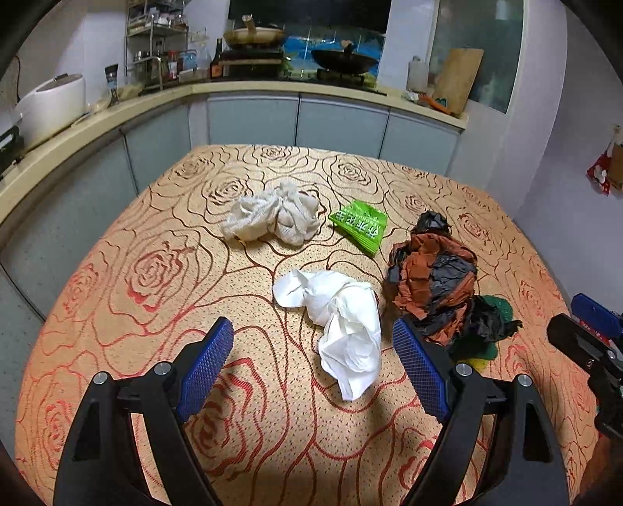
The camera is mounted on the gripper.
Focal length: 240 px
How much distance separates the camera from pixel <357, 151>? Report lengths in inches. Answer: about 36.9 in
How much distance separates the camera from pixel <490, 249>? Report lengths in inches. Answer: about 10.7 in
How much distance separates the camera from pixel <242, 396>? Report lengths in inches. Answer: about 5.0 in
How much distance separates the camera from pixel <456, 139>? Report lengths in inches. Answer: about 34.4 in
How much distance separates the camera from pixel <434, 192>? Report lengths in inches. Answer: about 14.6 in
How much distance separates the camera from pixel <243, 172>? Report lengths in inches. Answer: about 13.0 in
